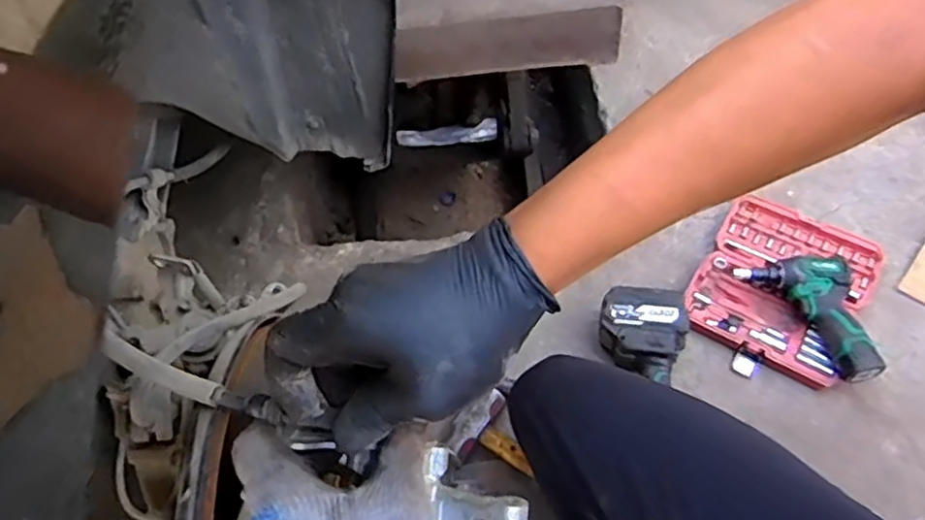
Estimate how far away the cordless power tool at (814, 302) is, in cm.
104.3
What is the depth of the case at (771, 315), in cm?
111.2
